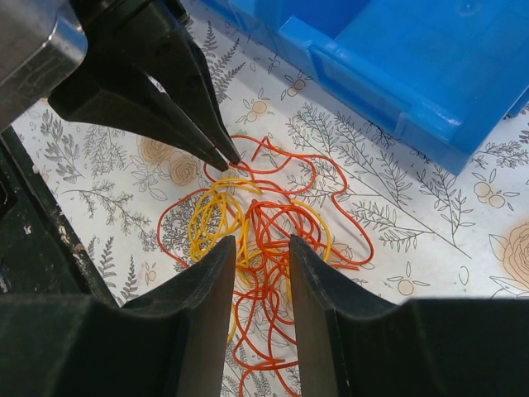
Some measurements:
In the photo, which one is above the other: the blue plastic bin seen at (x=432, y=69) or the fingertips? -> the blue plastic bin seen at (x=432, y=69)
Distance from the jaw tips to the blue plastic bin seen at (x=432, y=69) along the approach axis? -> 13.5 cm
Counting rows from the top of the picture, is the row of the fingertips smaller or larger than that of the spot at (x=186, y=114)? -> larger
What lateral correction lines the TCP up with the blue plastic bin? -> 11.8 cm to the right
